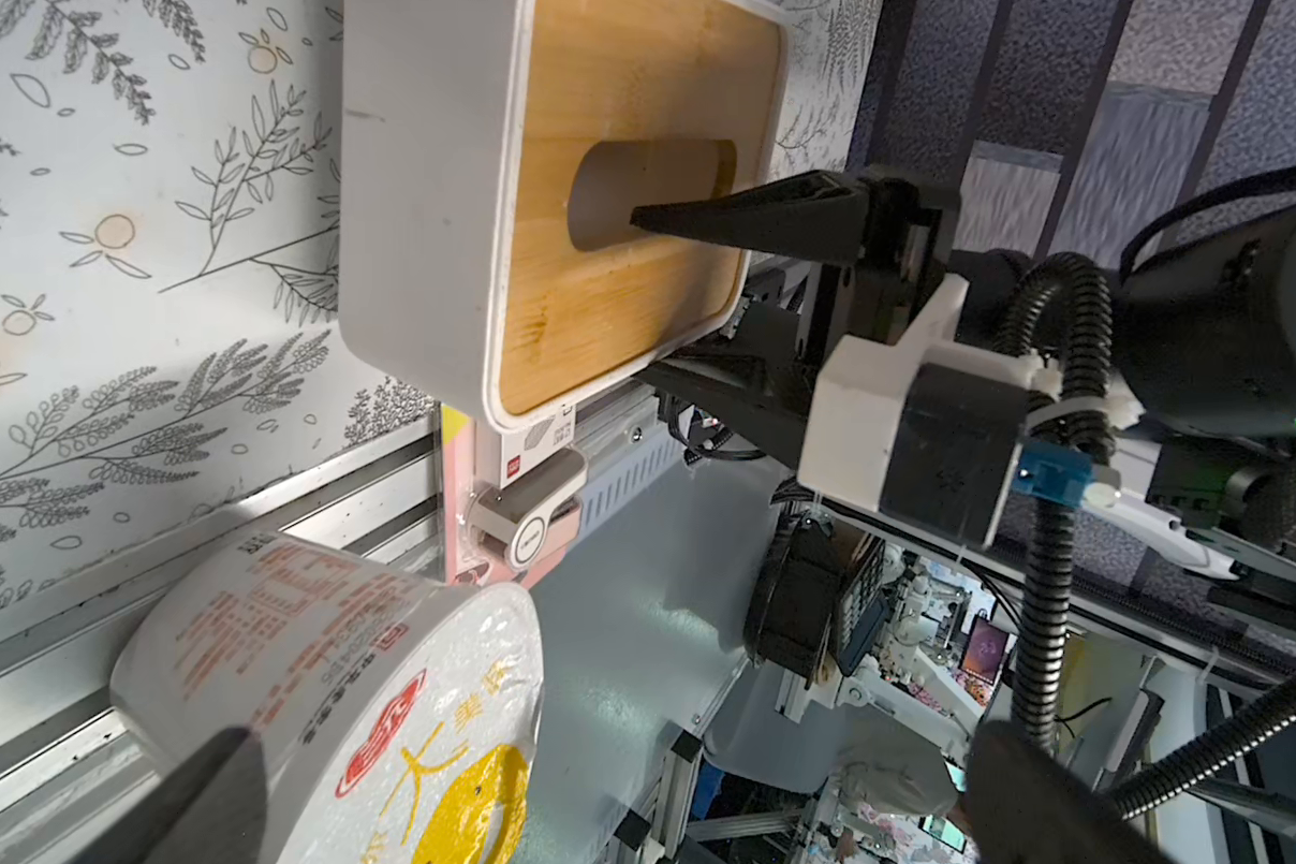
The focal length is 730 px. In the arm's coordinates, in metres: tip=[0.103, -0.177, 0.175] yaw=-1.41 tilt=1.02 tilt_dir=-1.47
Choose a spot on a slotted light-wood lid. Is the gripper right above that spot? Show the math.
Slotted light-wood lid: pixel (636, 41)
Where the gripper would land: (19, 389)
Error right in the picture ~ 0.136 m
Error up in the picture ~ 0.060 m
Picture right, in the arm's axes = (cos(yaw), sin(yaw)) = (cos(-1.41), sin(-1.41)) = (0.160, -0.987)
Picture up, in the arm's axes = (-sin(yaw), cos(yaw)) = (0.987, 0.160)
Move = error right * picture right + error up * picture up = 0.136 * (0.160, -0.987) + 0.060 * (0.987, 0.160) = (0.081, -0.125) m
New position = tip + move = (0.103, -0.177) + (0.081, -0.125) = (0.184, -0.302) m
Distance to move = sqrt(0.081**2 + (-0.125)**2) = 0.149 m
Lined up (within 0.02 m)? 0.149 >= 0.02, so no
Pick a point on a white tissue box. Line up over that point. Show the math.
White tissue box: pixel (423, 151)
Where the gripper would land: (19, 389)
Error right in the picture ~ 0.079 m
Error up in the picture ~ 0.041 m
Picture right, in the arm's axes = (cos(yaw), sin(yaw)) = (cos(-1.41), sin(-1.41)) = (0.160, -0.987)
Picture up, in the arm's axes = (-sin(yaw), cos(yaw)) = (0.987, 0.160)
Move = error right * picture right + error up * picture up = 0.079 * (0.160, -0.987) + 0.041 * (0.987, 0.160) = (0.053, -0.071) m
New position = tip + move = (0.103, -0.177) + (0.053, -0.071) = (0.156, -0.248) m
Distance to move = sqrt(0.053**2 + (-0.071)**2) = 0.089 m
Already lined up (within 0.02 m)? 0.089 >= 0.02, so no
